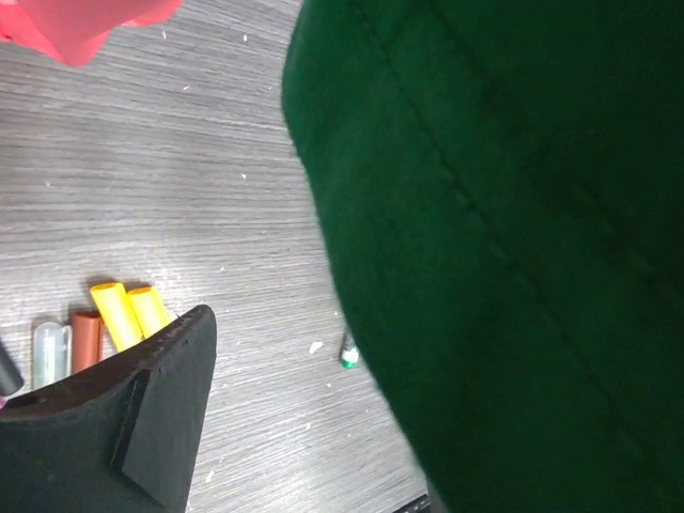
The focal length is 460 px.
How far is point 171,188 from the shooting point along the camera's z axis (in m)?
0.225

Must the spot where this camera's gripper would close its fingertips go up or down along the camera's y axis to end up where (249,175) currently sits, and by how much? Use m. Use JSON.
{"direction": "up", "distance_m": 0.063}

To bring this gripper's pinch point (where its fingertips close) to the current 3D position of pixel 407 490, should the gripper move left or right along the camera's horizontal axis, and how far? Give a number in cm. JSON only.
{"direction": "right", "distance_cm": 7.4}

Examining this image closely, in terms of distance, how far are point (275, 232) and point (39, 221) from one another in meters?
0.123

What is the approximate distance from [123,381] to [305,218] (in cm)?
21.1

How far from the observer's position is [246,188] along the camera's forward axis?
9.98 inches

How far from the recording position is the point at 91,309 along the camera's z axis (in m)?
0.213

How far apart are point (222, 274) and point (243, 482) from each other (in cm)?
15.0

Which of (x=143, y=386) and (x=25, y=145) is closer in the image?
(x=143, y=386)

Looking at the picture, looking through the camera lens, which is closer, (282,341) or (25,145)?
(25,145)

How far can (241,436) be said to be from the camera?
0.960 ft

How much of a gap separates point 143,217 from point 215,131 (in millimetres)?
57

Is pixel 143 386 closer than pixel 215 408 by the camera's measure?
Yes

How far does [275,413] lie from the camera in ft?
1.012

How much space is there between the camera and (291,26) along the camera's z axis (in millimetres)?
247

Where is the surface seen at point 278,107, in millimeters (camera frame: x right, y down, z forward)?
(-35, -82, 254)

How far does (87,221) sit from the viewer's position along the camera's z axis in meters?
0.203

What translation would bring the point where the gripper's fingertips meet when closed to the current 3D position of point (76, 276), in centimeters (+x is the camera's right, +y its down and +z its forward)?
(-11.1, -1.0, 5.6)

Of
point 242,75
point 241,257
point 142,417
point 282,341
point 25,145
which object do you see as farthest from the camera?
point 282,341

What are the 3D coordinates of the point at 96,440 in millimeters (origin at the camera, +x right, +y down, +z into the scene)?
(-36, 27, 65)

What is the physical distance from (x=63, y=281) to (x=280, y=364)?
14.5cm

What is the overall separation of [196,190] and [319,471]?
0.786 ft

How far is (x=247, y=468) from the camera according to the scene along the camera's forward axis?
30.3cm

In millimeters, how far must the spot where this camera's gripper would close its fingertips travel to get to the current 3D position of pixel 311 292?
156

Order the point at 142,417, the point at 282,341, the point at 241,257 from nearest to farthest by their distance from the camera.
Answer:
1. the point at 142,417
2. the point at 241,257
3. the point at 282,341

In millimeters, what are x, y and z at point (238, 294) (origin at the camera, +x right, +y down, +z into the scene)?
(-60, 22, 266)

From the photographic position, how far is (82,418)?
6.2 centimetres
